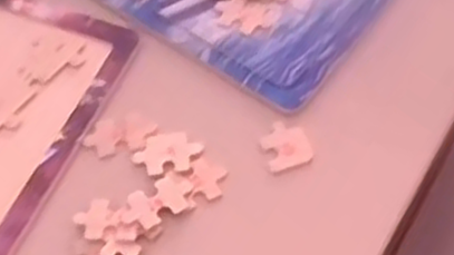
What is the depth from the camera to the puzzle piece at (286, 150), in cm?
48.1
